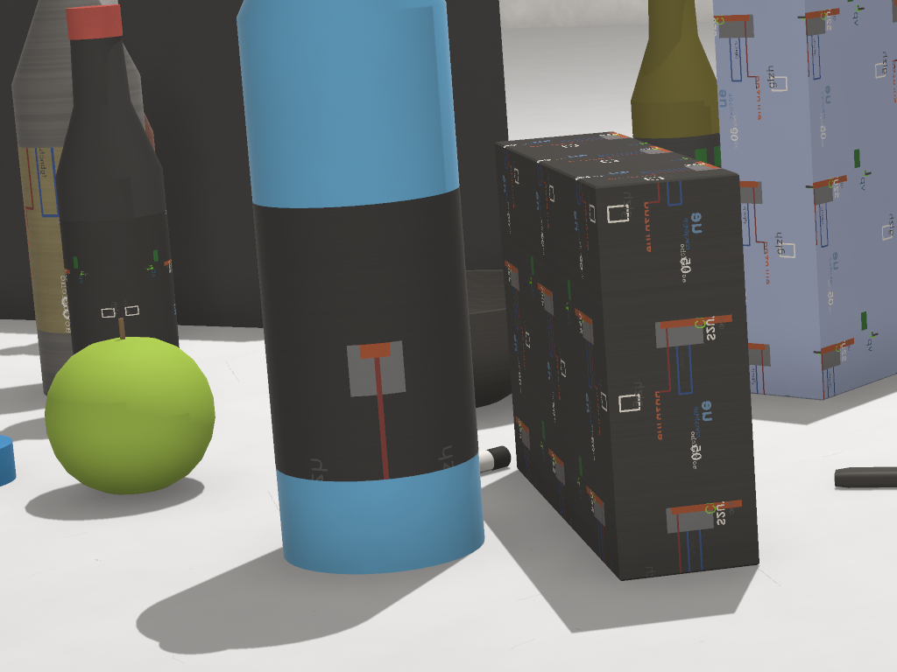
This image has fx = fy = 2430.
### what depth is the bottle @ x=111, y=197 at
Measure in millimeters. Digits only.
1334

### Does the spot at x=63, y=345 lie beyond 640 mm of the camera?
Yep.

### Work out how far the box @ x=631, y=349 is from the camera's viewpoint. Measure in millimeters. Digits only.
960

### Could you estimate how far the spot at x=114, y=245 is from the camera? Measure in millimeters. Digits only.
1338

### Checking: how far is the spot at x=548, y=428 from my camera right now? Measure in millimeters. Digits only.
1090

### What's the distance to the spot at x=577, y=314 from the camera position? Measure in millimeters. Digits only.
1003

